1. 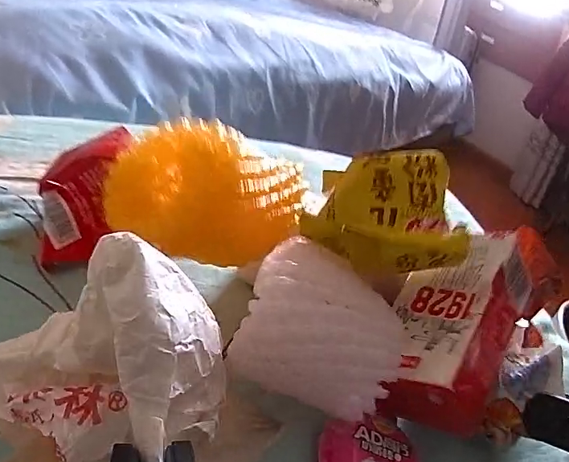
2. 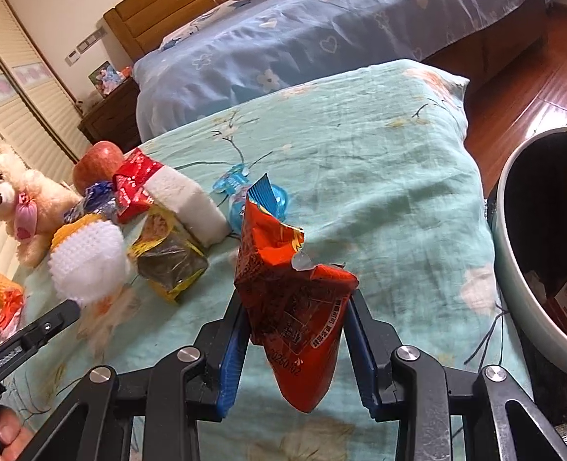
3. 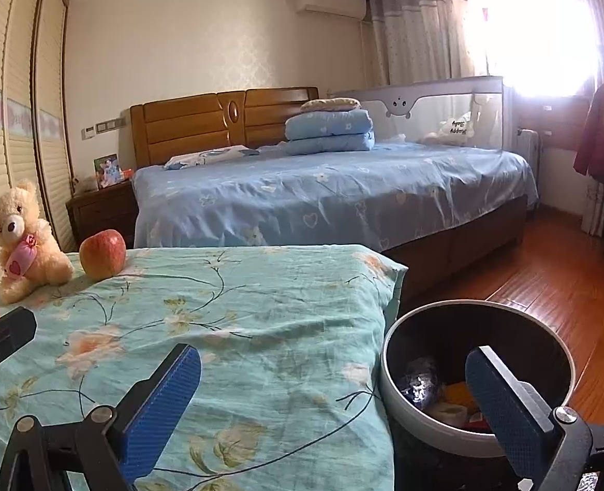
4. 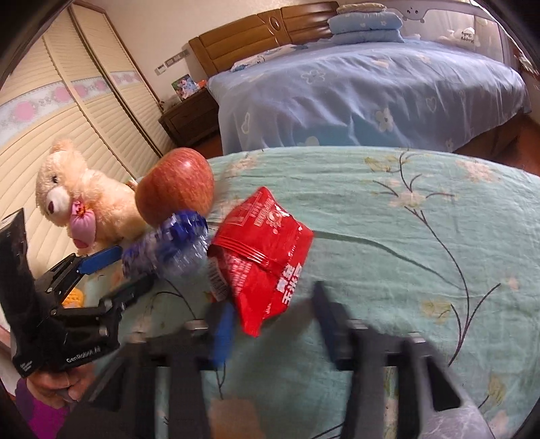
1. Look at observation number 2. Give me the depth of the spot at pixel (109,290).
22.5 centimetres
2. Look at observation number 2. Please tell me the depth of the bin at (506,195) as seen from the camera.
16.0 centimetres
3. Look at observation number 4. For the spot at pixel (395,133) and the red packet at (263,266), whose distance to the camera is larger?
the spot at pixel (395,133)
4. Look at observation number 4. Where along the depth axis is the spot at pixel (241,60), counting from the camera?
142.5 centimetres
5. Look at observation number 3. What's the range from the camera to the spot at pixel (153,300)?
39.4 centimetres
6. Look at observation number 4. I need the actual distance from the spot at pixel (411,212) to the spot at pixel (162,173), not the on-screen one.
20.8 centimetres
